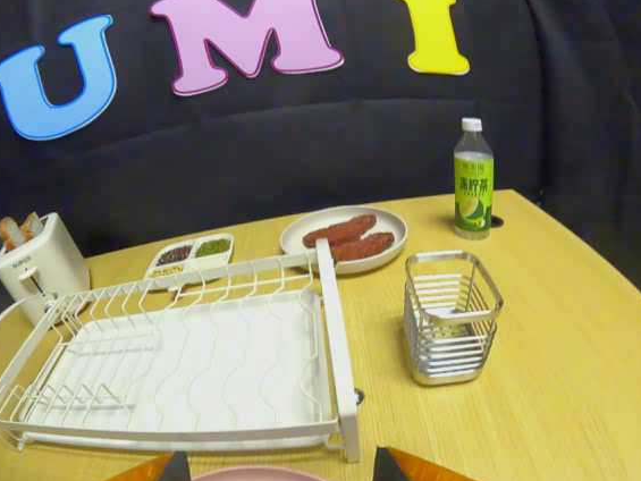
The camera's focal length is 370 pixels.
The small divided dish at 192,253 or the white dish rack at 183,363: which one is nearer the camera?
white dish rack
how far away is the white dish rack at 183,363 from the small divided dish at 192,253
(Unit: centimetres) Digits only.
28.4
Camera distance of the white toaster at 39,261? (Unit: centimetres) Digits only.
45.3
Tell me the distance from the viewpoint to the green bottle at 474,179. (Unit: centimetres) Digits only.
49.9
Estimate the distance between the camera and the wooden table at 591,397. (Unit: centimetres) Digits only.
25.0
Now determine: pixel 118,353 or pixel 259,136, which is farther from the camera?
pixel 259,136
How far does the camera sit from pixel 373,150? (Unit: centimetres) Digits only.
77.3
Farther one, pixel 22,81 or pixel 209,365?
pixel 22,81
